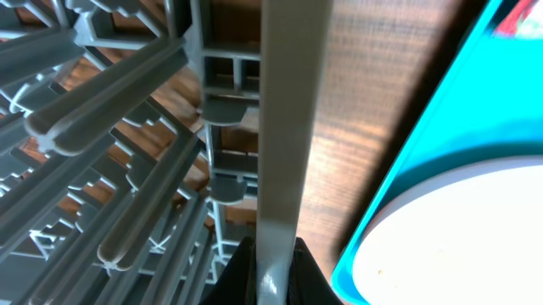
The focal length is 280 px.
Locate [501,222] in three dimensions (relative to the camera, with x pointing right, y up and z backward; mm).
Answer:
(149, -45, -177)

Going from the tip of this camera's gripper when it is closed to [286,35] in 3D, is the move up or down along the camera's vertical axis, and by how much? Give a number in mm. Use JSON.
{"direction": "up", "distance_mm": 53}

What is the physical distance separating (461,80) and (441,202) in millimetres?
76

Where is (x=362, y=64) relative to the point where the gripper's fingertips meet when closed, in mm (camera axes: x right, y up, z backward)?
(47, 79, -46)

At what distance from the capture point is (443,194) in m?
0.157

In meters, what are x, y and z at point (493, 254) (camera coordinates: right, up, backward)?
(0.160, -0.073, -0.197)

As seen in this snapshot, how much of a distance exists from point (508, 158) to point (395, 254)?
103 mm

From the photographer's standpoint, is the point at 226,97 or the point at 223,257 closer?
the point at 226,97

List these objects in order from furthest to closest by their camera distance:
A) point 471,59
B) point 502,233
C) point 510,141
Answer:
point 502,233
point 510,141
point 471,59

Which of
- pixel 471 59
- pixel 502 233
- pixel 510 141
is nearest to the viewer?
pixel 471 59

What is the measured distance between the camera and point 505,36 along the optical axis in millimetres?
123

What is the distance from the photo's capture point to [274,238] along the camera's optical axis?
2.69 inches

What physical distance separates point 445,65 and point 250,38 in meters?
0.098

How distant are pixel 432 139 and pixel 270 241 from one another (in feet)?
0.436

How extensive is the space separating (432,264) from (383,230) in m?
0.072

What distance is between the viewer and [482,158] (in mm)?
161

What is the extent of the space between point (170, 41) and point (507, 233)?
9.37 inches

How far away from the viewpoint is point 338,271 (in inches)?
8.74

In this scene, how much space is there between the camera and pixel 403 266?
8.59 inches

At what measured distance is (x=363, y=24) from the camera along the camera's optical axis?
13.0 centimetres

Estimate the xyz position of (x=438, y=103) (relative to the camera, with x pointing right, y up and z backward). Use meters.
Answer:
(0.081, 0.024, -0.133)

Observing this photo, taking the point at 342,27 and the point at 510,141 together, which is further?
the point at 510,141

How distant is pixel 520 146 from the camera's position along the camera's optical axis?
0.154m

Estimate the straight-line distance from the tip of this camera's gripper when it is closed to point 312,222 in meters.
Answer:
0.126

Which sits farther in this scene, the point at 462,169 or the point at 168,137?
the point at 168,137

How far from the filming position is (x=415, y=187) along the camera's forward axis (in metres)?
0.167

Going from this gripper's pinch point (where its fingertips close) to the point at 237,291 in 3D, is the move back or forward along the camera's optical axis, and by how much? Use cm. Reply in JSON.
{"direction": "back", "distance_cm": 3.5}
